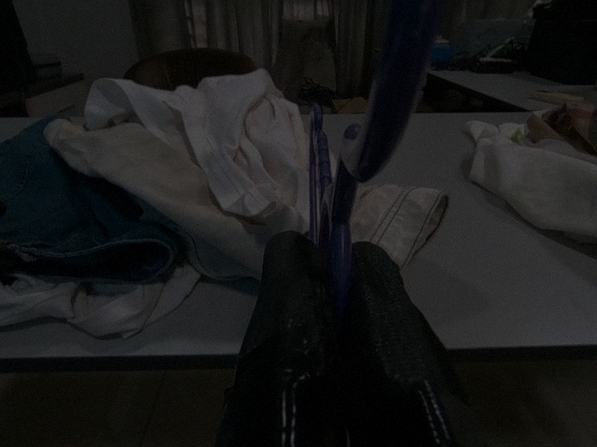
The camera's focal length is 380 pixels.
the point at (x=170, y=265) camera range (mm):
301
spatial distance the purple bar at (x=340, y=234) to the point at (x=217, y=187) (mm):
235
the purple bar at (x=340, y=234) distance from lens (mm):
80
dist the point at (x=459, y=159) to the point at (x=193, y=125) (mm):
424
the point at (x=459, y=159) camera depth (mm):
590
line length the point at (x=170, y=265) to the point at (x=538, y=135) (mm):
505
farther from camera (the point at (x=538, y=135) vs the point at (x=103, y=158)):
point at (x=538, y=135)
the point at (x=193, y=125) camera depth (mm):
357
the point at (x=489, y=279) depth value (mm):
335
